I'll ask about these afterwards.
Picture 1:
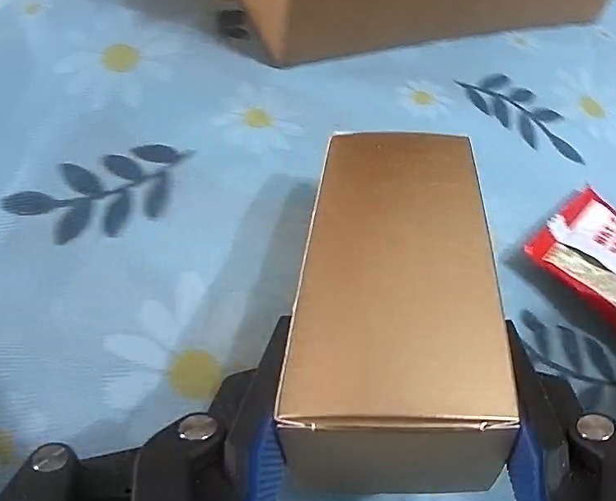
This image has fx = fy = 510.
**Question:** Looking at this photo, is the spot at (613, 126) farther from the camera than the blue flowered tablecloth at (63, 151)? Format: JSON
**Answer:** {"answer": true}

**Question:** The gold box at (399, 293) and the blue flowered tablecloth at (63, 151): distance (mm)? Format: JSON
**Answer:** {"answer_mm": 138}

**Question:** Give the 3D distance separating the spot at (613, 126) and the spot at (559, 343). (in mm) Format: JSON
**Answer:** {"answer_mm": 137}

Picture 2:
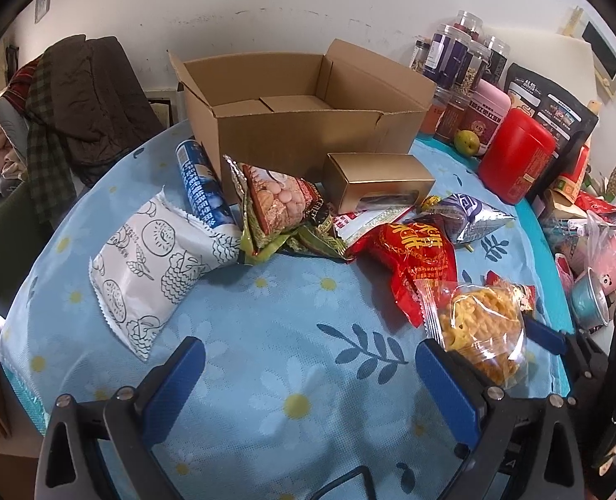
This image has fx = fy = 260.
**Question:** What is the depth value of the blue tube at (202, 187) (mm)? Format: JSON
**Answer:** {"answer_mm": 185}

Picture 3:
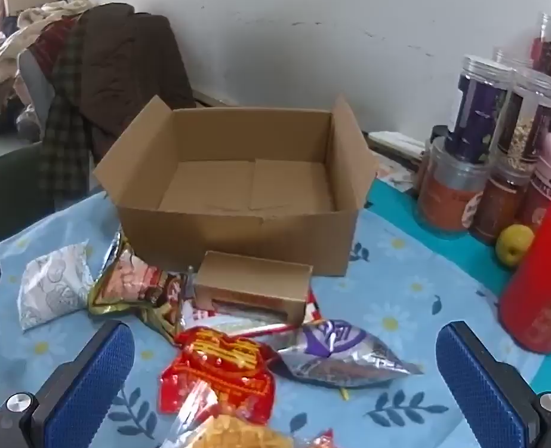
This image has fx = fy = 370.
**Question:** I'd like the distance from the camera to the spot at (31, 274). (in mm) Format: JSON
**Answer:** {"answer_mm": 307}

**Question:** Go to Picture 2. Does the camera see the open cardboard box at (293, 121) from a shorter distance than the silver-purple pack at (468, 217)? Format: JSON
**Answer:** {"answer": true}

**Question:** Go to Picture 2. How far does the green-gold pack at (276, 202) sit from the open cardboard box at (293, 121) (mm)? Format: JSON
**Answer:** {"answer_mm": 72}

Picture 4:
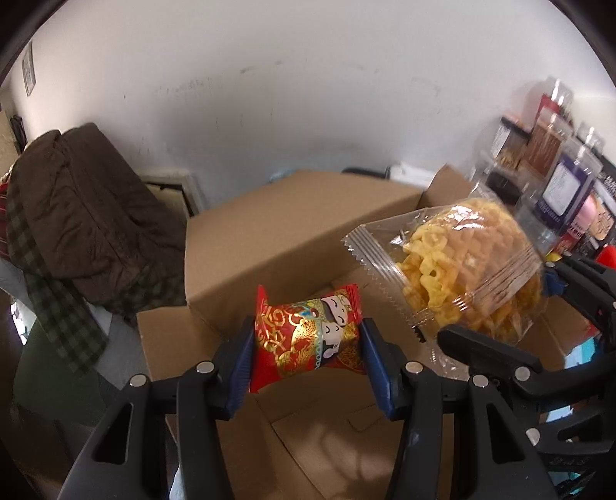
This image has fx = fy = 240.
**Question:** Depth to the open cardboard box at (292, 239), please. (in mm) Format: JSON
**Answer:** {"answer_mm": 175}

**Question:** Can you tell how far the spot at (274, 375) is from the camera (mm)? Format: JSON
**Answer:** {"answer_mm": 91}

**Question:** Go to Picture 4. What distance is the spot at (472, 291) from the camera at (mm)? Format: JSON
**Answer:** {"answer_mm": 87}

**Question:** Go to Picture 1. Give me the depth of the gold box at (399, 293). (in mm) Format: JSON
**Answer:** {"answer_mm": 103}

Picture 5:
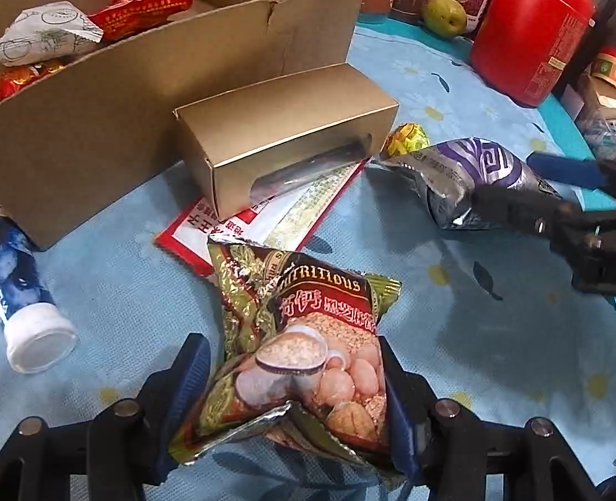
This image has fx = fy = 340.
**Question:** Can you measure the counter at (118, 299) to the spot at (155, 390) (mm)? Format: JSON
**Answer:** {"answer_mm": 71}

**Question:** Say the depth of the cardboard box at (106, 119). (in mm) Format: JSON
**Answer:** {"answer_mm": 114}

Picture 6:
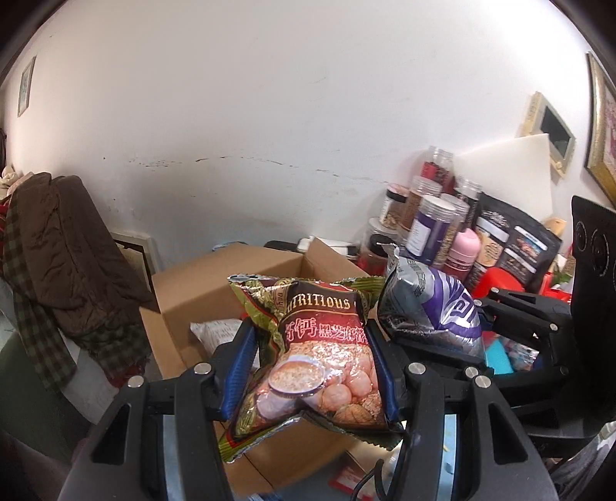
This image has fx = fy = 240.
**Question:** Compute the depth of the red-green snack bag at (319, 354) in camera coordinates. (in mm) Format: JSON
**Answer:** {"answer_mm": 69}

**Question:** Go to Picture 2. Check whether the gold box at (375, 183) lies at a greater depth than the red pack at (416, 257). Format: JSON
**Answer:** {"answer": true}

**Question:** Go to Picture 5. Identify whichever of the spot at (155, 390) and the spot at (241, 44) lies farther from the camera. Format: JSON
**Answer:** {"answer": "spot at (241, 44)"}

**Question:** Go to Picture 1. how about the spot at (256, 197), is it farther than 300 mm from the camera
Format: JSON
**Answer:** {"answer": false}

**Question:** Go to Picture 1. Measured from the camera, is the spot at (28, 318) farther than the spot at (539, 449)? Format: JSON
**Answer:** {"answer": true}

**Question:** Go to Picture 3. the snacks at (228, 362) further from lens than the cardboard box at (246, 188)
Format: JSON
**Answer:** {"answer": false}

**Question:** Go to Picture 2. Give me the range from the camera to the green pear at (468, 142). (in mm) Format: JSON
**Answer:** {"answer_mm": 376}

